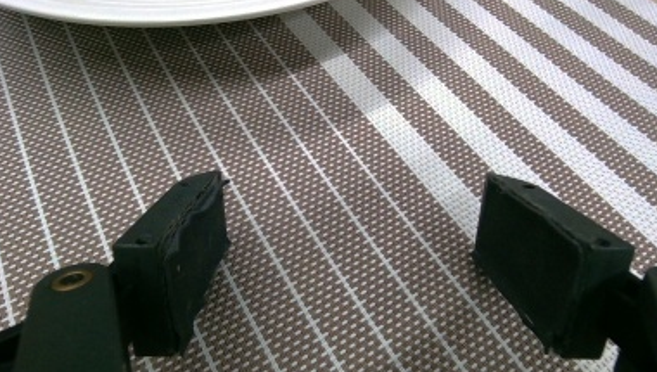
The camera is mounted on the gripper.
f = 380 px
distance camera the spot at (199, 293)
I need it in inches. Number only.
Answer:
3.0
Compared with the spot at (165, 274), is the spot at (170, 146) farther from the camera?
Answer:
Yes
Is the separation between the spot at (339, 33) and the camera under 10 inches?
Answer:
Yes
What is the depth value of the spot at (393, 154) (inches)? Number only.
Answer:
4.8
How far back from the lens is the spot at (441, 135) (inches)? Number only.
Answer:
5.0
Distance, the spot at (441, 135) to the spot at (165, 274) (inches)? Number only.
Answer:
3.8
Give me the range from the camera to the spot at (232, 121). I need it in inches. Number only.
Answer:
4.9
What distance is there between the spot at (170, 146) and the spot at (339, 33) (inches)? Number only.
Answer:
3.1
